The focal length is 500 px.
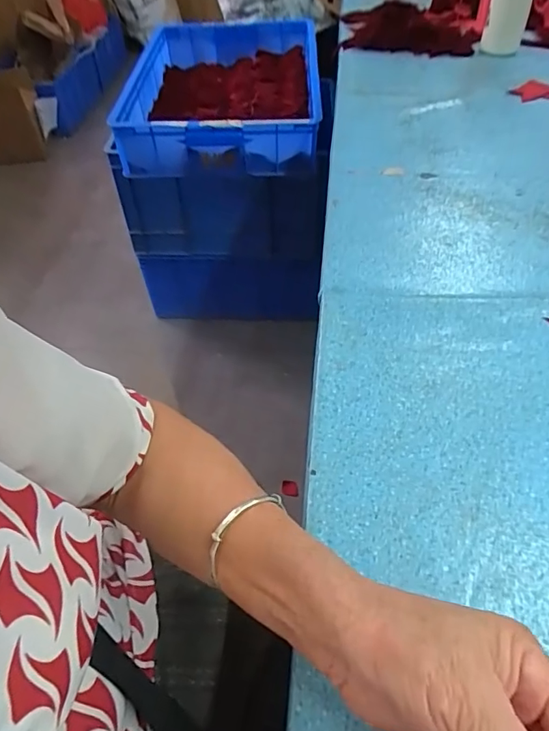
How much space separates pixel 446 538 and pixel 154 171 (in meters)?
0.917

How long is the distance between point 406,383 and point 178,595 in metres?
0.254

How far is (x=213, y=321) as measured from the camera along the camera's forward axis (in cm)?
151.9

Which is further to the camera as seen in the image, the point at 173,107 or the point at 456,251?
the point at 173,107

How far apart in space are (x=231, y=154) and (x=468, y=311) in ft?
2.311

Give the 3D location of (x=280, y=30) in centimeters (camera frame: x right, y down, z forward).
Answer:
(1.5, -87.6, 130.4)

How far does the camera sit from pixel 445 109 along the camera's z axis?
770 millimetres

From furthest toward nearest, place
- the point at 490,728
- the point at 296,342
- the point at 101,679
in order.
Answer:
1. the point at 296,342
2. the point at 101,679
3. the point at 490,728

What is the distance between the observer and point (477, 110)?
77.1 centimetres

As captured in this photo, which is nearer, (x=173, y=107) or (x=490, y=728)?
(x=490, y=728)

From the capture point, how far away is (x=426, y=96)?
2.619 ft

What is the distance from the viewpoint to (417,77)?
2.786 feet

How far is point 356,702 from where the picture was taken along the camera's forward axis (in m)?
0.228

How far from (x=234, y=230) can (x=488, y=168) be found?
2.378 ft

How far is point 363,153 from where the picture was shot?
69.4 cm

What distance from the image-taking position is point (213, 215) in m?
1.222

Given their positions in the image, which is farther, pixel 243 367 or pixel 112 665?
pixel 243 367

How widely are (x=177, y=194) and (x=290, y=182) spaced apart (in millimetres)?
312

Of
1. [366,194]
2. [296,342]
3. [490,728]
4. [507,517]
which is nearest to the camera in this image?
[490,728]

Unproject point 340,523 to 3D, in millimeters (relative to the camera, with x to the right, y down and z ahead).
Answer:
(45, 109, 348)

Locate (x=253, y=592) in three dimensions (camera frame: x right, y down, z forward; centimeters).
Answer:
(-1.2, 12.2, 27.0)

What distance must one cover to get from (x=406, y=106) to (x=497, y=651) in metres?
0.795

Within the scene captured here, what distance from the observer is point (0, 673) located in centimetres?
21.1
